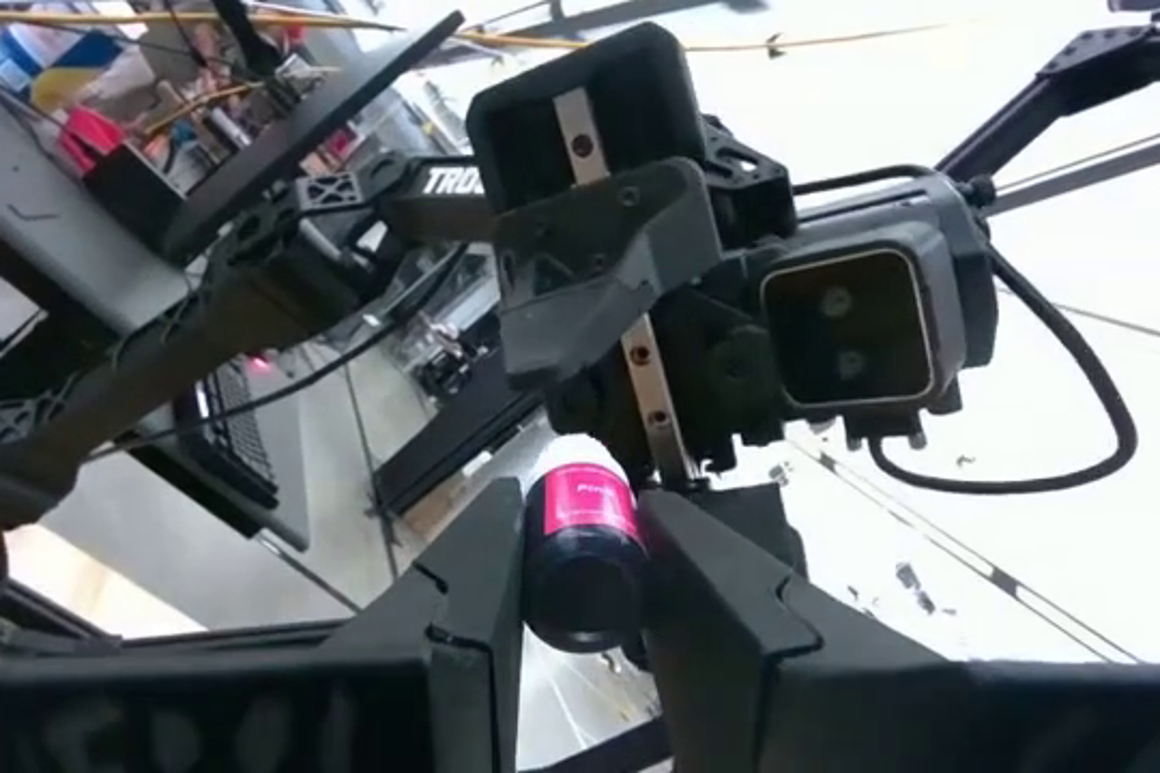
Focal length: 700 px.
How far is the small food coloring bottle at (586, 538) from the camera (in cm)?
10.6
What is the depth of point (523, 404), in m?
3.857
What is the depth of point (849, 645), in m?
0.061
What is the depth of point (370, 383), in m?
5.366
